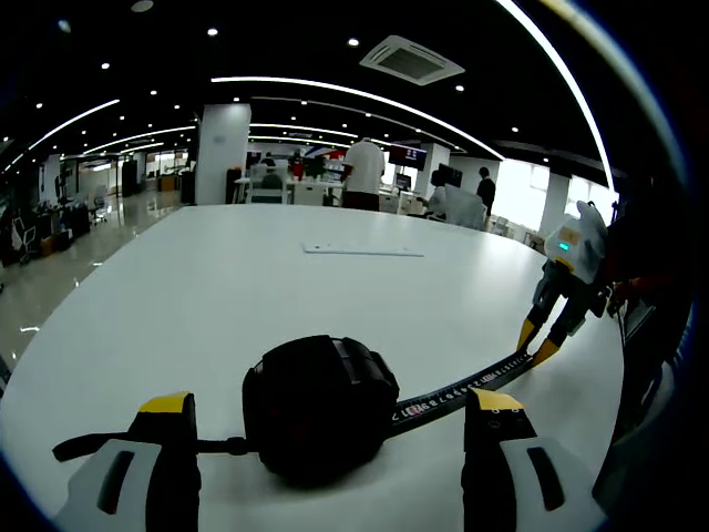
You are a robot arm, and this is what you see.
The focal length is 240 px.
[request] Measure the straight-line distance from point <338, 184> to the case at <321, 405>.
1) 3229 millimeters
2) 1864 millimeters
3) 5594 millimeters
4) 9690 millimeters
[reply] 1
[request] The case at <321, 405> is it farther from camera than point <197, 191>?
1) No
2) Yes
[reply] 1
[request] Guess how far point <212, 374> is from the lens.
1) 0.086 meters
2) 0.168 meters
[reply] 2
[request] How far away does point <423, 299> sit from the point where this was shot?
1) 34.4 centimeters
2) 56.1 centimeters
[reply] 1
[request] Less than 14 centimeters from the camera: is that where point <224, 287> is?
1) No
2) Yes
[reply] 1
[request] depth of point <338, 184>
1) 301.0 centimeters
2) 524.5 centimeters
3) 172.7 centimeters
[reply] 1
